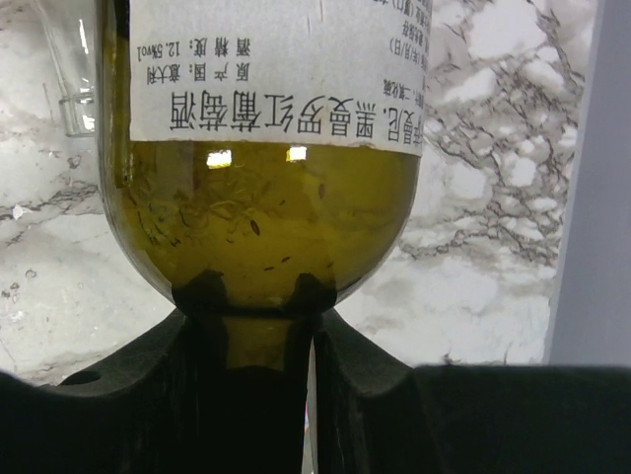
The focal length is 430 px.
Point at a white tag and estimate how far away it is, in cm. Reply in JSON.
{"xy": [281, 71], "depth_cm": 7.4}
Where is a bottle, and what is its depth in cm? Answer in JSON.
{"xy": [260, 99], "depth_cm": 7.4}
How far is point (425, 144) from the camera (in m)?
0.286
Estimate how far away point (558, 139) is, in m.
0.306
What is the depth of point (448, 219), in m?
0.300
